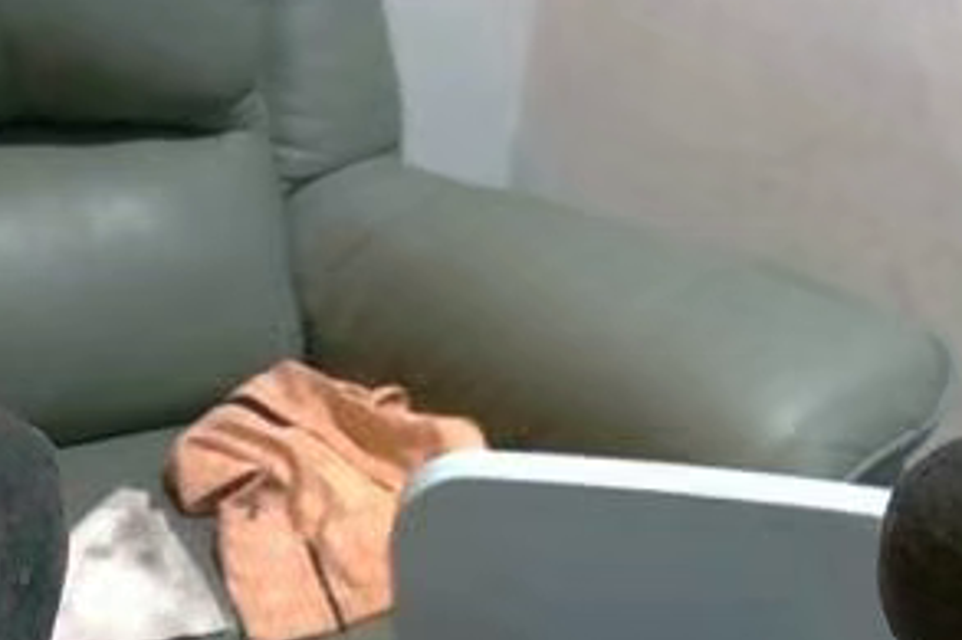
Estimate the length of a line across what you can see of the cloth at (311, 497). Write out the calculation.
Actual size ~ 19.4 cm
Edges: (221, 546), (464, 417)
Size in pixels = sqrt((464 - 221)**2 + (546 - 417)**2) = 275 px
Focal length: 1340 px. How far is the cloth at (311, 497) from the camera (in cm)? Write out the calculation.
Depth = focal length * actual size / size in pixels = 1340 * 19.4 / 275 = 94.5 cm
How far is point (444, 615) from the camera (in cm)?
60.4
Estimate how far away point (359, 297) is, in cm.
109.7
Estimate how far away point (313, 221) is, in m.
1.17
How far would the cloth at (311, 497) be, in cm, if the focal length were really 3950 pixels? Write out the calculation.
Depth = focal length * actual size / size in pixels = 3950 * 19.4 / 275 = 278.7 cm
